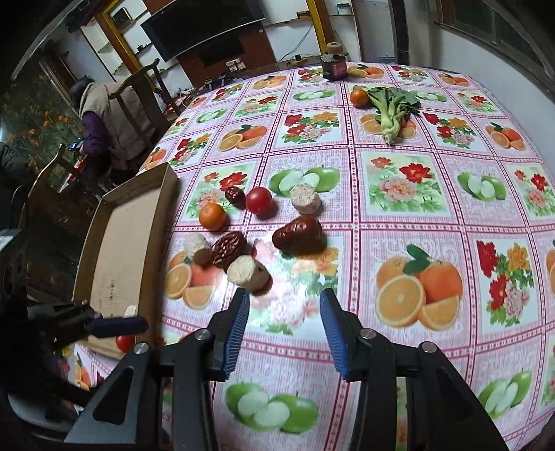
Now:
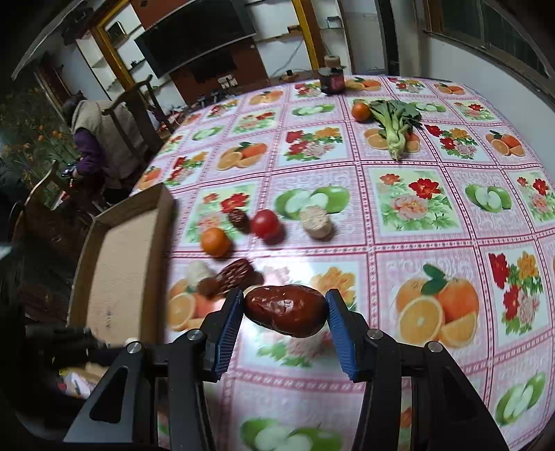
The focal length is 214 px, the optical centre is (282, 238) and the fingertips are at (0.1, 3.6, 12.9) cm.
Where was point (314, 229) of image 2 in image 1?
[303, 205]
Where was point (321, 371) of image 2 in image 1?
[301, 339]
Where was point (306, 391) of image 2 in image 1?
[286, 357]
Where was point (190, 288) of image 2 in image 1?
[187, 259]
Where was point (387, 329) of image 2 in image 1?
[367, 304]
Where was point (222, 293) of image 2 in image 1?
[216, 262]
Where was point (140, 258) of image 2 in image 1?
[144, 233]
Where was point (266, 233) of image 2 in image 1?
[259, 209]
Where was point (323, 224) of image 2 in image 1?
[310, 201]
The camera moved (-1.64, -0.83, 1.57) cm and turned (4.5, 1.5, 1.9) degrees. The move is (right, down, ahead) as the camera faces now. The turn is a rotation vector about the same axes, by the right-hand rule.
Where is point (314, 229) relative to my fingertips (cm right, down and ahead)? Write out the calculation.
Match in image 1: (303, 205)
Lens distortion: small
Corrected for the turn = (303, 205) rotated by (-4.5, -1.5, -1.9) degrees = (296, 222)
Parallax in x = 296 - 314 = -18 px
Pixels from centre = 296 - 282 = 14 px
Depth = (focal length * move right - pixels from centre * move ahead) / parallax = (214 * (-1.64) - 14 * 1.57) / (-18) = (-350.96 - 21.98) / (-18) = -372.94 / (-18) = 20.7 cm
Right of the camera = (x - centre x) * depth / focal length = (314 - 282) * 20.7 / 214 = 3.1 cm
Down from the camera = (y - centre y) * depth / focal length = (229 - 238) * 20.7 / 214 = -0.9 cm
Offset = (right, down, depth) - fingertips = (3.1, -0.9, 20.7) - (0.1, 3.6, 12.9) = (3.0, -4.5, 7.8) cm
Is that point where the fingertips would close? no
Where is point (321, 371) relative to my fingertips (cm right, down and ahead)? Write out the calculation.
Match in image 1: (301, 339)
Lens distortion: too large to triangulate
Depth by eye: about 14.9 cm
Right of the camera: about 3.2 cm
Down from the camera: about 10.8 cm
Offset = (right, down, depth) - fingertips = (3.2, 10.8, 14.9) - (0.1, 3.6, 12.9) = (3.1, 7.2, 2.0) cm
Is that point where the fingertips would close? no
